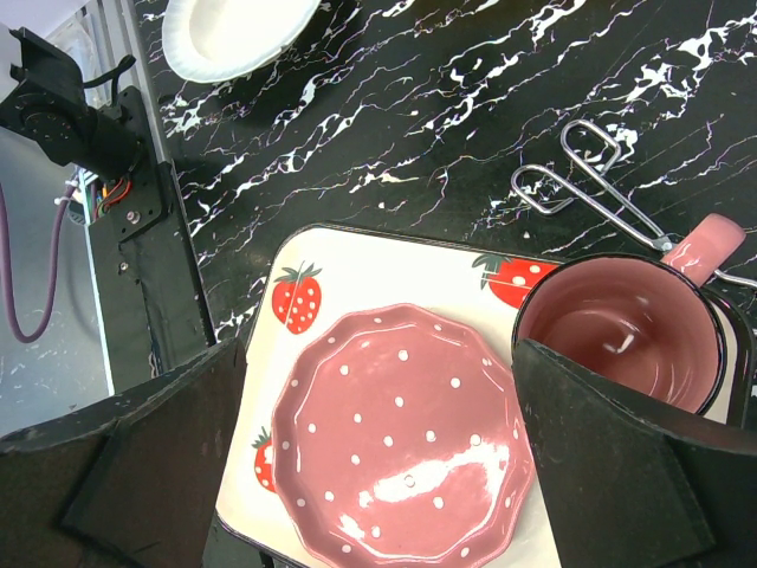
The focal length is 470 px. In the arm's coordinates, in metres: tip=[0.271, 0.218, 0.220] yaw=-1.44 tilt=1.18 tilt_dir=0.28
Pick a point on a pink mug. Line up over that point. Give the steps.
Pink mug: at (629, 316)
Going straight down, the gripper lands at: (475, 390)
Gap right in the image ≈ 0.103 m
Gap up in the image ≈ 0.042 m
Image right, in the arm's axes = (cos(yaw), sin(yaw)) = (cos(-1.44), sin(-1.44)) = (0.130, -0.991)
Image up, in the arm's axes = (-sin(yaw), cos(yaw)) = (0.991, 0.130)
Move = gap right · image right + gap up · image up = 0.103 · (0.130, -0.991) + 0.042 · (0.991, 0.130) = (0.055, -0.097) m
New position = tip + move = (0.271, 0.218) + (0.055, -0.097) = (0.326, 0.121) m
Distance to move = √(0.055² + (-0.097)²) = 0.112 m
Lined up before the move (within 0.02 m)? 0.112 ≥ 0.02, so no
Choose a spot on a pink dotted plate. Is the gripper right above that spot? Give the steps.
Pink dotted plate: at (403, 464)
Going straight down, the gripper lands at: (475, 390)
Gap right in the image ≈ -0.055 m
Gap up in the image ≈ -0.050 m
Image right, in the arm's axes = (cos(yaw), sin(yaw)) = (cos(-1.44), sin(-1.44)) = (0.130, -0.991)
Image up, in the arm's axes = (-sin(yaw), cos(yaw)) = (0.991, 0.130)
Move = gap right · image right + gap up · image up = -0.055 · (0.130, -0.991) + (-0.050) · (0.991, 0.130) = (-0.057, 0.048) m
New position = tip + move = (0.271, 0.218) + (-0.057, 0.048) = (0.214, 0.266) m
Distance to move = √((-0.057)² + 0.048²) = 0.075 m
Lined up (within 0.02 m)? 0.075 ≥ 0.02, so no
